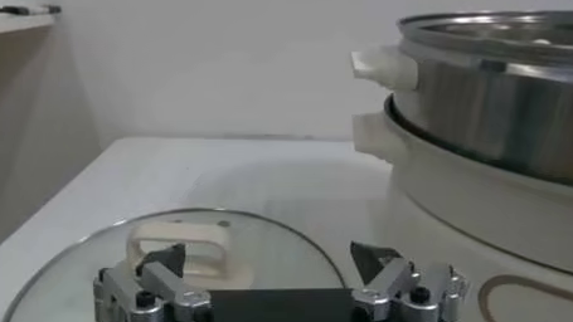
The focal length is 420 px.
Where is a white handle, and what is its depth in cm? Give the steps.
Position in the image: (383, 64)
Edge pixels: (353, 68), (417, 68)
Size in the image = 417 − 353 = 64 px
Physical size ≈ 4.5 cm
Depth = focal length × physical size ÷ size in the image = 420 × 4.5 ÷ 64 = 29.5 cm
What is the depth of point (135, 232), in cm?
33.1
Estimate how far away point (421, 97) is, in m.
0.294
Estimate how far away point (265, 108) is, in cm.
69.7
